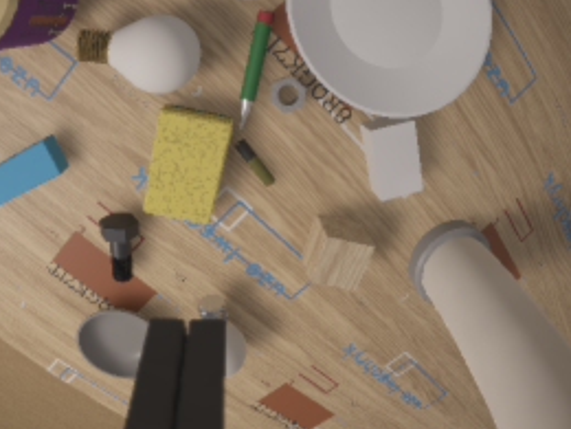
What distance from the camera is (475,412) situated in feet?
1.797

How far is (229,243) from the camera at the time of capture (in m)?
0.372

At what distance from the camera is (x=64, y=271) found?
0.361 m

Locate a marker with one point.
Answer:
(255, 62)

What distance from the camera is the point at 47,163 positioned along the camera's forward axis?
29.4cm

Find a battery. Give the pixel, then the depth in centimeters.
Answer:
(255, 163), 33.3 centimeters

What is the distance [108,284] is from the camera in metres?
0.374

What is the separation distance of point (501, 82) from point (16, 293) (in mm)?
526

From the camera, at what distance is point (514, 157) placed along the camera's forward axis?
1.221ft

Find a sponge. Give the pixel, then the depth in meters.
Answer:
(187, 163), 0.308 meters

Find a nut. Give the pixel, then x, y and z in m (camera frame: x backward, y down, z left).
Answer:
(295, 102), at (-0.315, -0.087, -0.009)

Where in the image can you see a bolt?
[119, 236]

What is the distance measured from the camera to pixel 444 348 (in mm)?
470

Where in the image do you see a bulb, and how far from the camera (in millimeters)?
(146, 51), 241 millimeters

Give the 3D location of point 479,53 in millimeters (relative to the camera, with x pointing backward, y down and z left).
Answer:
(-303, -133, -164)

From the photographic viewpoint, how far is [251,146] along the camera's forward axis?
1.105 feet

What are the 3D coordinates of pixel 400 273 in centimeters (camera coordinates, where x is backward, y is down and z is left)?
(-41.1, 5.9, -11.9)
